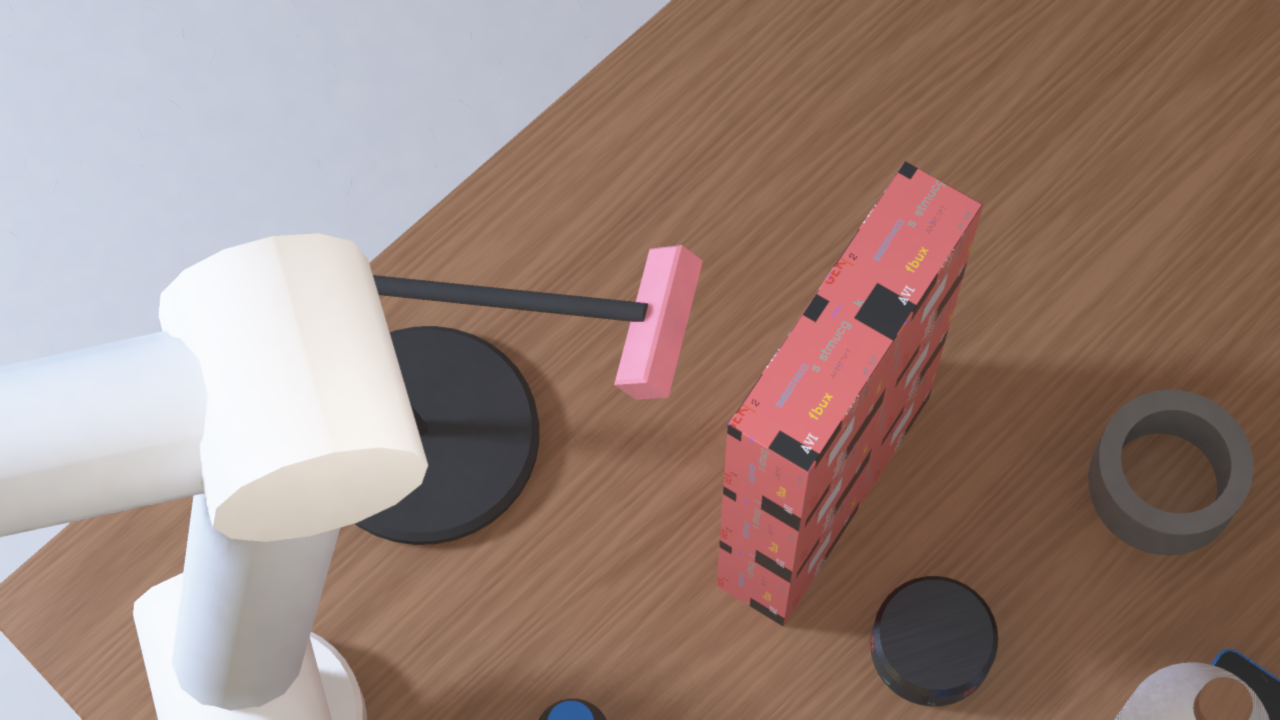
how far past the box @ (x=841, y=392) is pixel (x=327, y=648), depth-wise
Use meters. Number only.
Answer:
0.25
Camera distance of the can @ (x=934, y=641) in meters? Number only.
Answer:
1.67
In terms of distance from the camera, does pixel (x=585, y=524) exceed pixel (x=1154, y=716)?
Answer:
yep
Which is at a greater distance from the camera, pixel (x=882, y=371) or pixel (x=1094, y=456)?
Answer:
pixel (x=1094, y=456)
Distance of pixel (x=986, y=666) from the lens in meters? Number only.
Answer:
1.67
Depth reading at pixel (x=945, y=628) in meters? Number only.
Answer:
1.67
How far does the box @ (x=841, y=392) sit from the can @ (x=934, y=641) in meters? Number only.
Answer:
0.31
